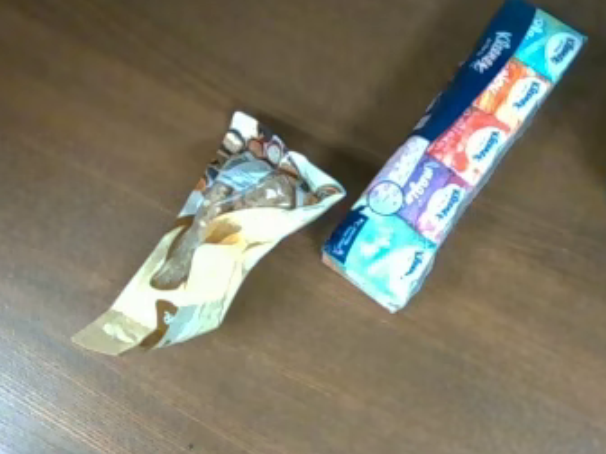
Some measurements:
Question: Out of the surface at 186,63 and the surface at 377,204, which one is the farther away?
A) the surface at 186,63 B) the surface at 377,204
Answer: A

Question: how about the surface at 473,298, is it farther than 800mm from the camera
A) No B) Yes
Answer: A

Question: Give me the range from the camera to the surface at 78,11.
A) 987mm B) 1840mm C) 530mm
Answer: C

